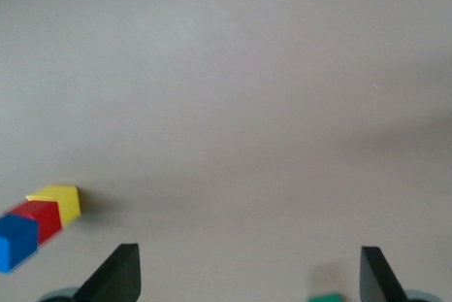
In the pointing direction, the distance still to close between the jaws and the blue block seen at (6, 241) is twenty-eight centimetres.
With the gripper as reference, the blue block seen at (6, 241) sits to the left.
